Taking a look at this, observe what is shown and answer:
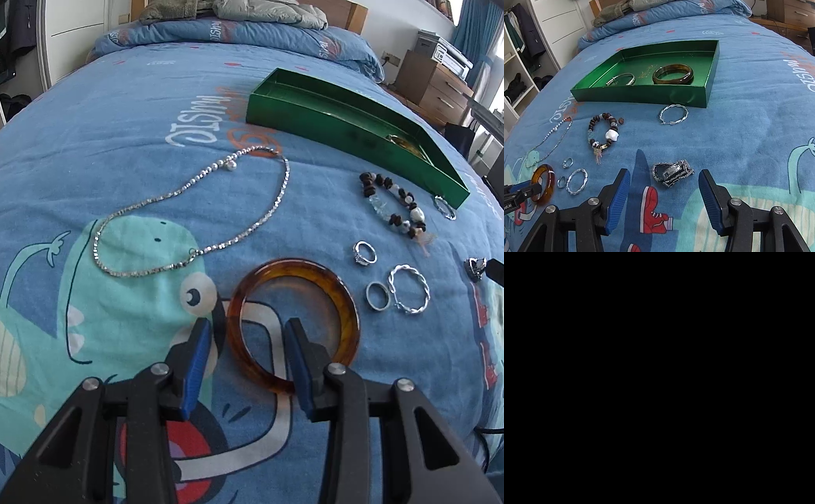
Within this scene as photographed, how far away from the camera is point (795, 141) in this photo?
0.125 meters

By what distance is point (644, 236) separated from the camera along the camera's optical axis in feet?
0.374

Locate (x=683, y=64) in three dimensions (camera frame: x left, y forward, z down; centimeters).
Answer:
(-4.5, 27.8, -12.0)

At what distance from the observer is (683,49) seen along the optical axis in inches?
14.05

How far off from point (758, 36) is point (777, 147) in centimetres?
50.7

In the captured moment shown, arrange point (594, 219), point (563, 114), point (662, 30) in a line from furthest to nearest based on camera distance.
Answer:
point (662, 30) → point (563, 114) → point (594, 219)

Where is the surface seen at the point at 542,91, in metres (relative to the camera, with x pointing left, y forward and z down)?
(0.632, 0.632, -0.192)

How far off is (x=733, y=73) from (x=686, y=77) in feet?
0.298

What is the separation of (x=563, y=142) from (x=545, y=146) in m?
0.070

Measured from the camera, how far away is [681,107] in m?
0.212

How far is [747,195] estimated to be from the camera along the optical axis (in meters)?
0.112

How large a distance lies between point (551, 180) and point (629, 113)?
0.169 metres

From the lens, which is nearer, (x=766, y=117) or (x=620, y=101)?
(x=766, y=117)

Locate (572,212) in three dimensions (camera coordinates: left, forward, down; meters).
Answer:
(0.051, 0.066, 0.049)

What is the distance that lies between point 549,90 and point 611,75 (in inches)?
16.96

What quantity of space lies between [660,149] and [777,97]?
191 millimetres

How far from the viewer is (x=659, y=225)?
11.9 centimetres

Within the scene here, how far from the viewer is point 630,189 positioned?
0.487 ft

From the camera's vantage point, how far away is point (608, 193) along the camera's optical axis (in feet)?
0.275

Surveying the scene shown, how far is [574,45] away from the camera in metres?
1.410

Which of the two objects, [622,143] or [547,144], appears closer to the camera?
[622,143]

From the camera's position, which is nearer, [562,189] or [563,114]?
[562,189]

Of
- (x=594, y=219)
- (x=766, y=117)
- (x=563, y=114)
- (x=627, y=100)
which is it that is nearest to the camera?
(x=594, y=219)
